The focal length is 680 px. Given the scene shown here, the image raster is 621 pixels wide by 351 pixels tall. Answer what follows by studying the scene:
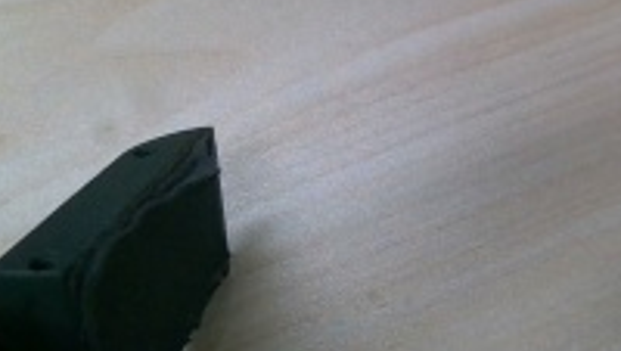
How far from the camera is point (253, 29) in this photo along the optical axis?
12.6cm

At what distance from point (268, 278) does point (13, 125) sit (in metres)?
0.053

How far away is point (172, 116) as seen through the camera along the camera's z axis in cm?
12.0

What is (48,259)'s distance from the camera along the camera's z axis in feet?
0.217

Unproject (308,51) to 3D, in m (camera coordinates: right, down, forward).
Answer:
(0.000, -0.022, 0.122)

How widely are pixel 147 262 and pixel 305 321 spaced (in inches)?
1.37

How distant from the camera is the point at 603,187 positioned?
10.2 centimetres

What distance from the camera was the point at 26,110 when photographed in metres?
0.126

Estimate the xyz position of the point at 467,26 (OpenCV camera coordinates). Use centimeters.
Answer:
(2.9, -2.7, 11.9)

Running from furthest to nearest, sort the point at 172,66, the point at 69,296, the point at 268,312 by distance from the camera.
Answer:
the point at 172,66 > the point at 268,312 > the point at 69,296

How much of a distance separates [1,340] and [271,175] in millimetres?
52

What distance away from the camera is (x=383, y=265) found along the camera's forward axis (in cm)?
10.3

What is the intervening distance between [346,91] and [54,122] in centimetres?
5.0

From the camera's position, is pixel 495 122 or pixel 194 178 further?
pixel 495 122

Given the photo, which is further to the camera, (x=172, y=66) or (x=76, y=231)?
(x=172, y=66)

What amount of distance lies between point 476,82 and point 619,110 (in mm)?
25

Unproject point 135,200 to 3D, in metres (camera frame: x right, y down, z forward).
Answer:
(-0.018, 0.002, 0.075)

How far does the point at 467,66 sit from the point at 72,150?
68 millimetres

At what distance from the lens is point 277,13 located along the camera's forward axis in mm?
127

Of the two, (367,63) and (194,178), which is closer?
(194,178)

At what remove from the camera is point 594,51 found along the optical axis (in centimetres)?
11.3

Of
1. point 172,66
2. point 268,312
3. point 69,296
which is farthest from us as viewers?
point 172,66

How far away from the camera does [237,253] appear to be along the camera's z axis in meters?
0.108
